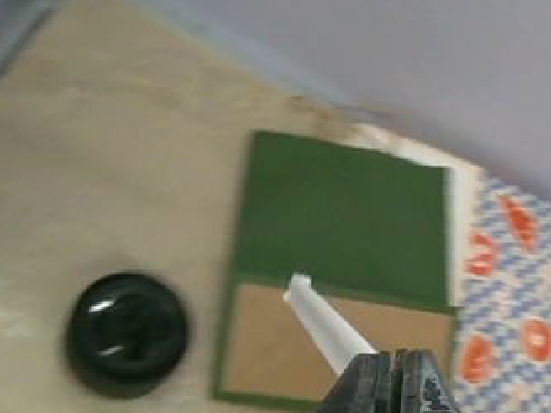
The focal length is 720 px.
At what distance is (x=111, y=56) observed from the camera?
2.390 ft

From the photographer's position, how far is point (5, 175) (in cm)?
64.8

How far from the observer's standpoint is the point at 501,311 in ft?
2.323

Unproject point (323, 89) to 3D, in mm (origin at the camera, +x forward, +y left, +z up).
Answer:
(796, -55, 126)

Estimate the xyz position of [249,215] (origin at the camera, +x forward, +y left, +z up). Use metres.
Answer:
(0.692, 0.021, -0.009)

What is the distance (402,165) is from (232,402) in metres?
0.294

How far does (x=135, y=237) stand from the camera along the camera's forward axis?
65.9cm

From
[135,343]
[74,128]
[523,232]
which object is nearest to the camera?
[135,343]

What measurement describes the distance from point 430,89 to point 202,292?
311mm

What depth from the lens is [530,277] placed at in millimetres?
736

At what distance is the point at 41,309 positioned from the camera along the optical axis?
60.9cm

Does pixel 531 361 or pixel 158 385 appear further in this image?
pixel 531 361

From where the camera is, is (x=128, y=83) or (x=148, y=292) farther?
(x=128, y=83)

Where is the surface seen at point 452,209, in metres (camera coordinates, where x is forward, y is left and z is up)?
(0.747, -0.187, -0.002)

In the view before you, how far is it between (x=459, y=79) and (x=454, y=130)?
0.075 m

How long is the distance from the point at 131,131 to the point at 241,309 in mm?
198

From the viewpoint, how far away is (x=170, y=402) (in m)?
0.607

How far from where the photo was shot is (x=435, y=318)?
0.638 metres

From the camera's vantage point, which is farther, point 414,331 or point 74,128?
point 74,128

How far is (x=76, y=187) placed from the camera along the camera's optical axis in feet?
2.175

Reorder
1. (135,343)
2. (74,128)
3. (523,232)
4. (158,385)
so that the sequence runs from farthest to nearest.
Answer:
(523,232) → (74,128) → (158,385) → (135,343)

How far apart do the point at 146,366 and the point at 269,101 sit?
325 millimetres

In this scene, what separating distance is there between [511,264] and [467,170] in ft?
0.381
